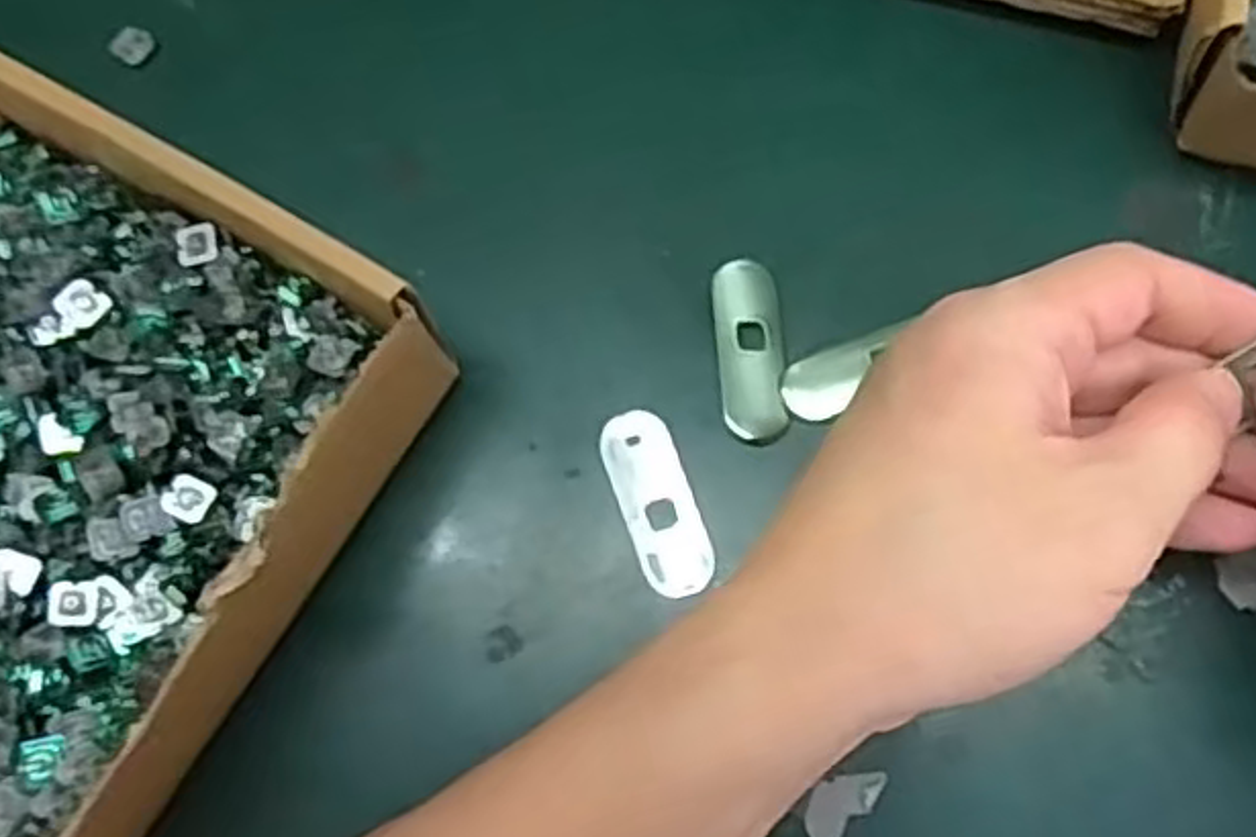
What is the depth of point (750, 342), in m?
0.303
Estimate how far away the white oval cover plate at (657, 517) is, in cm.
29.6
